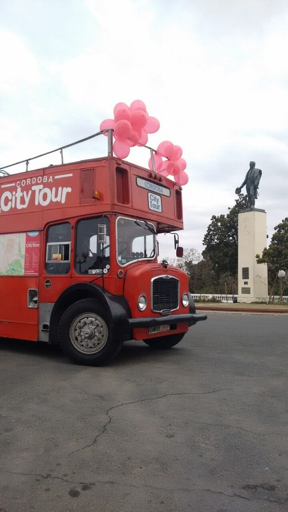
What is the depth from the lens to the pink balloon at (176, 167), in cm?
953.9
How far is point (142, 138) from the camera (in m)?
9.102
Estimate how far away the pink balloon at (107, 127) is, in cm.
882.0
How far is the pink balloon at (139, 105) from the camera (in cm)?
902.3
